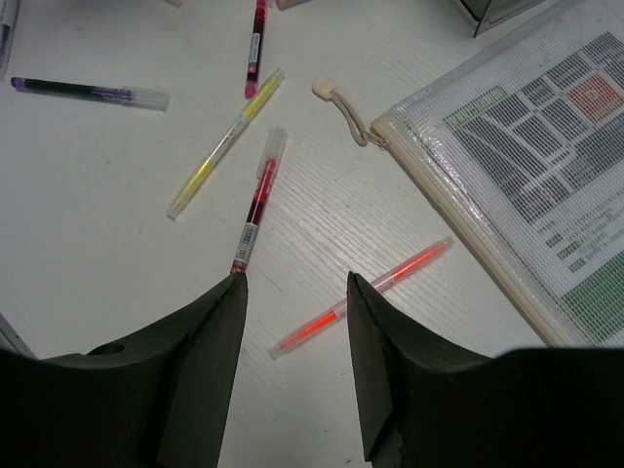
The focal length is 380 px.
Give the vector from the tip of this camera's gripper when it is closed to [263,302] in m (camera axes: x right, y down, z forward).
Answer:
(-0.029, 0.029, 0.127)

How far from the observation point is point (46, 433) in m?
0.043

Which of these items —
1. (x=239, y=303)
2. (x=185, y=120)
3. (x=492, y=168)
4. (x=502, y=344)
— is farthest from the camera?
(x=185, y=120)

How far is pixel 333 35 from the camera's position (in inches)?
13.18

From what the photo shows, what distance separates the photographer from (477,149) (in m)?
0.296

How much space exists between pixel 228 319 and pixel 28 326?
0.251 m

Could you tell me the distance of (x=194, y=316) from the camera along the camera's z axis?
9.7 cm

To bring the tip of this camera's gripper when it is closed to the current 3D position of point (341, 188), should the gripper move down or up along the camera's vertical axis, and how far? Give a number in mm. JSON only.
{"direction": "up", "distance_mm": 56}

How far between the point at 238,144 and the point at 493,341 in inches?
9.54

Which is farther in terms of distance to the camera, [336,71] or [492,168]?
[336,71]

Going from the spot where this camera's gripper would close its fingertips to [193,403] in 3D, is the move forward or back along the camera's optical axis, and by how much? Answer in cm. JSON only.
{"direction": "back", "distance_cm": 6.7}

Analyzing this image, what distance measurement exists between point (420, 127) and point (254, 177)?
13.8 centimetres

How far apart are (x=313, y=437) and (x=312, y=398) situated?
24 millimetres

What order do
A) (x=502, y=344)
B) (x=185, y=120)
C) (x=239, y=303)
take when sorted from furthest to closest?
(x=185, y=120) > (x=502, y=344) > (x=239, y=303)

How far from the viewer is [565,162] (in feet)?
0.950

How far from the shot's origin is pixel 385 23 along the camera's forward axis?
1.102 feet

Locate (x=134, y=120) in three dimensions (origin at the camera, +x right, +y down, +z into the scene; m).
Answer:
(-0.151, -0.101, 0.321)

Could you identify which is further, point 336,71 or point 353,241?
point 336,71

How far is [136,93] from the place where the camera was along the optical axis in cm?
32.3

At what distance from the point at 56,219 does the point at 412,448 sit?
328 mm

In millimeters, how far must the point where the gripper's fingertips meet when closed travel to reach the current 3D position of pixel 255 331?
136

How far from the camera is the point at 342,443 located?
250 mm

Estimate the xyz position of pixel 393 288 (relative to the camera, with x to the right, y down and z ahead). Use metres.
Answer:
(0.058, 0.035, 0.275)

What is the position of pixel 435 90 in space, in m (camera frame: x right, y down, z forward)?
(0.101, -0.123, 0.312)

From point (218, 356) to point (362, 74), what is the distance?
0.287 m

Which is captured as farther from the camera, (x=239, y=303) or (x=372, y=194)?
(x=372, y=194)

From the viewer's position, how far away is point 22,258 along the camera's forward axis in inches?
11.57
